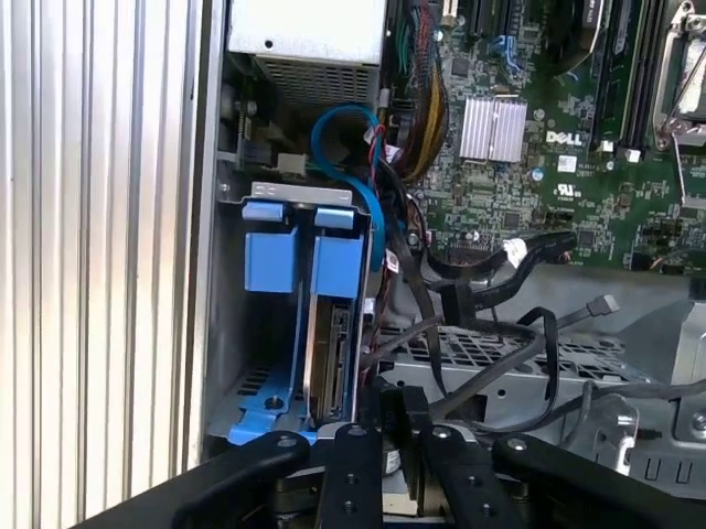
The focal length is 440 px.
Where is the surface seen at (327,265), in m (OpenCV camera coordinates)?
(-0.012, -0.002, 0.194)

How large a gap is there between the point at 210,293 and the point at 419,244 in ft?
0.572

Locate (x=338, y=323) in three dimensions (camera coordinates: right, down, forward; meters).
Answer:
(-0.007, 0.025, 0.203)

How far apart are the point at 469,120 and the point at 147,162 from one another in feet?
0.814

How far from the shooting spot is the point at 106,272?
353mm

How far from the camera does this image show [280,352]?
323 mm

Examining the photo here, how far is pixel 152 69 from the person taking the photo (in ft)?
1.094

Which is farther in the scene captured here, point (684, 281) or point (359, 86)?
point (684, 281)

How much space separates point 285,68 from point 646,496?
19.0cm

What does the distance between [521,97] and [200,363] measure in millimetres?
278

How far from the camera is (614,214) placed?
1.060ft

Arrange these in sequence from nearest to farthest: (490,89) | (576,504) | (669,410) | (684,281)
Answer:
(576,504), (669,410), (490,89), (684,281)

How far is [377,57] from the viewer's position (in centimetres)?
17.4

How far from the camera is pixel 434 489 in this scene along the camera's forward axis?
9.6cm

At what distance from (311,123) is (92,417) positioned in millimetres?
307

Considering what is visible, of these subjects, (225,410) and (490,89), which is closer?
(225,410)

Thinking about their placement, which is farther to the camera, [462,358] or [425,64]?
[462,358]

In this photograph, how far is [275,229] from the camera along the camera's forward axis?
7.82 inches

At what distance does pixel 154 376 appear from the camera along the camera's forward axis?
0.365 metres

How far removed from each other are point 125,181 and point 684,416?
0.420m

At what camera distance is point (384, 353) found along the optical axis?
25.3cm

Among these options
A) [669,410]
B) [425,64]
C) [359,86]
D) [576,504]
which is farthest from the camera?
[669,410]

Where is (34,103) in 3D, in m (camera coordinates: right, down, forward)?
(-0.249, -0.130, 0.337)
